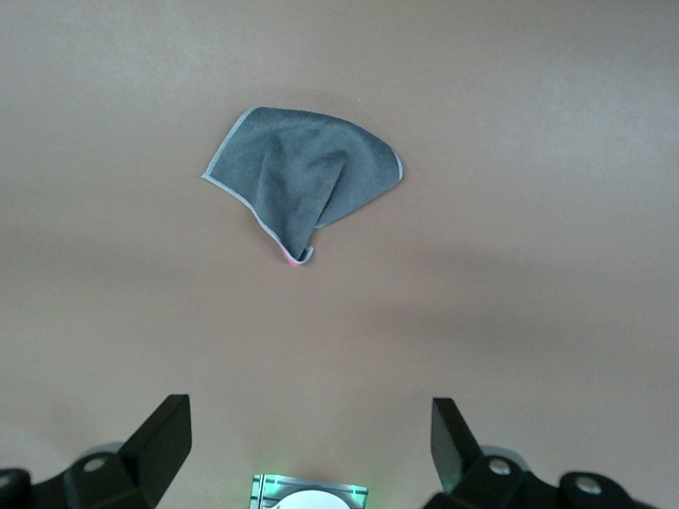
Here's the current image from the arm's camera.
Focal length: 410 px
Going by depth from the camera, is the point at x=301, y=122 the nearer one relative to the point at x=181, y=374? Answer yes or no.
yes
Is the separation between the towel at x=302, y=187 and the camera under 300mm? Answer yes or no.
no
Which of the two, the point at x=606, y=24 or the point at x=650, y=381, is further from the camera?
point at x=650, y=381
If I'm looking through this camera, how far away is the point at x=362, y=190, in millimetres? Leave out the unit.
545
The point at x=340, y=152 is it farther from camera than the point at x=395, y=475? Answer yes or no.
no
